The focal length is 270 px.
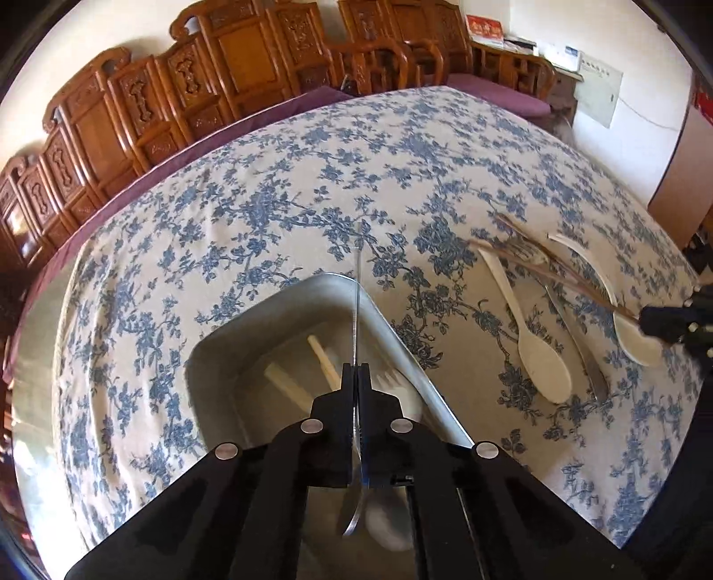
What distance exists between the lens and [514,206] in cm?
25.8

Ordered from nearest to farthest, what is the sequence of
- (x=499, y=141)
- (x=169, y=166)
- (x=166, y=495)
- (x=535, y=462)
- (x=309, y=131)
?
(x=166, y=495) → (x=535, y=462) → (x=499, y=141) → (x=309, y=131) → (x=169, y=166)

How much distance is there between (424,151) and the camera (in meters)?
0.33

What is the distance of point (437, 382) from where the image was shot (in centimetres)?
17.7

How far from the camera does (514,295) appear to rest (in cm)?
20.3

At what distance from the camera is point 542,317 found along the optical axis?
0.618 feet

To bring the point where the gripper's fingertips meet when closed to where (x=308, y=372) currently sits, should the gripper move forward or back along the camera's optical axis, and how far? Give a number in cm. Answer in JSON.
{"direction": "forward", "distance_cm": 5.8}

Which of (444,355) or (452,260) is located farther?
(452,260)

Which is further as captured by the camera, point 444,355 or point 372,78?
point 372,78

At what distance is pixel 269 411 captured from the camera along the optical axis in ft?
0.58

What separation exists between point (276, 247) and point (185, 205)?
0.22 m

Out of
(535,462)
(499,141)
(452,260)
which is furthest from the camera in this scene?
(499,141)

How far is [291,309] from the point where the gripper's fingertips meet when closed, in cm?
7.0

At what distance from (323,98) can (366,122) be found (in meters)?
0.62

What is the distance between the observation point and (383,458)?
0.07 m

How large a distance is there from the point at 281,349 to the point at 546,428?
206mm

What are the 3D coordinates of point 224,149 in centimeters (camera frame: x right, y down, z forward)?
(-25.6, -30.0, 42.8)

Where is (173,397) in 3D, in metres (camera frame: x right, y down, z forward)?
(-0.158, 0.081, 0.188)

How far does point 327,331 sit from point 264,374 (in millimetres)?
57

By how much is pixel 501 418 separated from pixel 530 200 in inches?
9.96

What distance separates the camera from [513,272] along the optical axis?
0.21 meters

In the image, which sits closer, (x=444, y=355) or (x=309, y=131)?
(x=444, y=355)

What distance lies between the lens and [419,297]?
8.36 inches

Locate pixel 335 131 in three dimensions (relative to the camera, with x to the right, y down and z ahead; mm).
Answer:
(-34, -287, 392)

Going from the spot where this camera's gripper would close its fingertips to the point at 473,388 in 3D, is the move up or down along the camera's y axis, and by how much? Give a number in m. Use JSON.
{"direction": "down", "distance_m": 0.024}

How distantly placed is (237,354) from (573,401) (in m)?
0.25

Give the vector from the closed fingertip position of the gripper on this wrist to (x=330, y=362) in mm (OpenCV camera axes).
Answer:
(-18, 7, 59)
